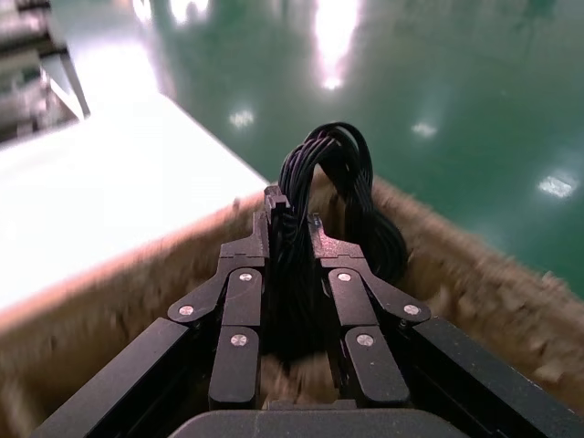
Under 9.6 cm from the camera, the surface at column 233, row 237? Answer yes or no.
No
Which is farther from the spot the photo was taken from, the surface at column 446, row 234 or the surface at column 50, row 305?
The surface at column 446, row 234
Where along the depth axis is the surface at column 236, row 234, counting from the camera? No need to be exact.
21 cm
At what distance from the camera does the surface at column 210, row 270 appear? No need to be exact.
20 cm
